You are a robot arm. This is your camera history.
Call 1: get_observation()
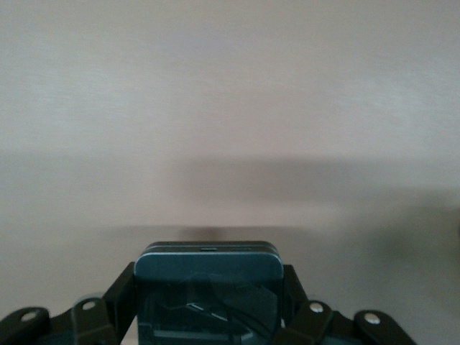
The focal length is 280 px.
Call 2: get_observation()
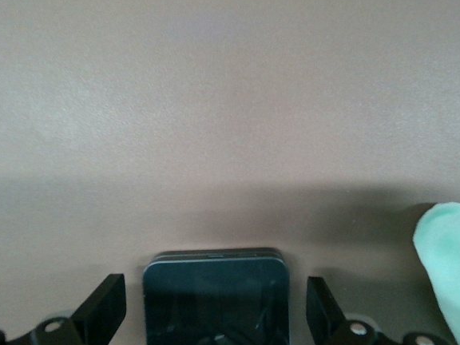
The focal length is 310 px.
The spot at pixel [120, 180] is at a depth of 16.4cm.
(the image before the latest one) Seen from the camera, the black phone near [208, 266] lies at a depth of 14.6cm.
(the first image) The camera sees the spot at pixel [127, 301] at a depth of 13.1cm.
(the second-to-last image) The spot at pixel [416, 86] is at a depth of 18.8cm.
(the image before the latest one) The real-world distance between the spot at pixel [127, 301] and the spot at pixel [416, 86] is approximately 22.0cm.
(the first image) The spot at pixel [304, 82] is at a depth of 18.5cm.
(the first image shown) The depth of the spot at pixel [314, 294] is 20.4cm.
